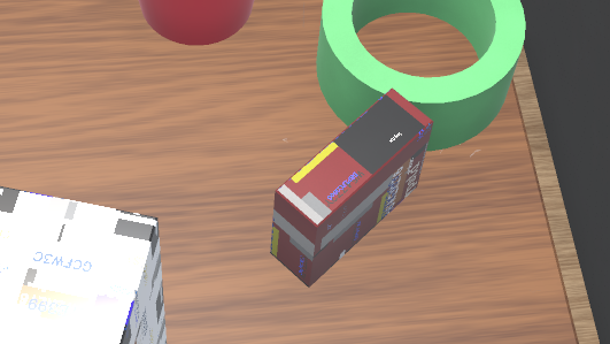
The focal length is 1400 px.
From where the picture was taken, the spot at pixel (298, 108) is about 758mm away.
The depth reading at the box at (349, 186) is 659mm.
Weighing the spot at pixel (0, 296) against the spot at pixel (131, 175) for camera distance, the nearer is the spot at pixel (0, 296).
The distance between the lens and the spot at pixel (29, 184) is 726mm.
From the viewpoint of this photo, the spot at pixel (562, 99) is 1594mm away.
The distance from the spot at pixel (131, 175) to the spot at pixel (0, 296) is 258mm.
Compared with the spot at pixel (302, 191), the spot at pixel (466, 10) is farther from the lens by 115mm.
